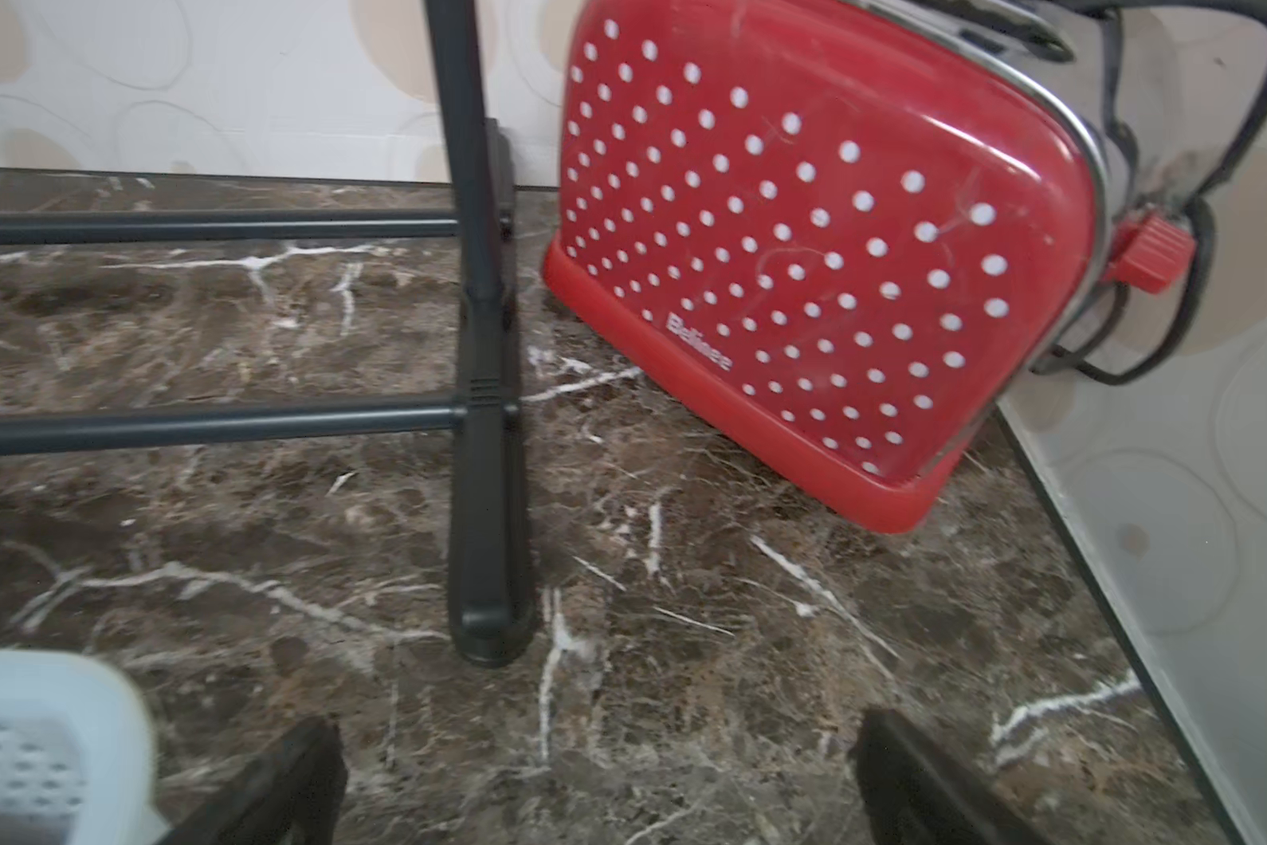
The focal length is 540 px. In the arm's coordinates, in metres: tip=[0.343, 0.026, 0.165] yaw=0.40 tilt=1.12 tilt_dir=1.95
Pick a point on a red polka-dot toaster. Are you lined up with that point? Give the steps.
Red polka-dot toaster: pixel (812, 233)
Spot straight below the gripper: (581, 817)
Gap right in the picture ~ 0.084 m
Gap up in the picture ~ 0.176 m
Picture right, in the arm's axes = (cos(yaw), sin(yaw)) = (cos(0.40), sin(0.40)) = (0.921, 0.389)
Picture up, in the arm's axes = (-sin(yaw), cos(yaw)) = (-0.389, 0.921)
Move = gap right * picture right + gap up * picture up = 0.084 * (0.921, 0.389) + 0.176 * (-0.389, 0.921) = (0.009, 0.195) m
New position = tip + move = (0.343, 0.026) + (0.009, 0.195) = (0.352, 0.221) m
Length of the move = sqrt(0.009**2 + 0.195**2) = 0.195 m
Lined up (within 0.02 m)? 0.195 >= 0.02, so no
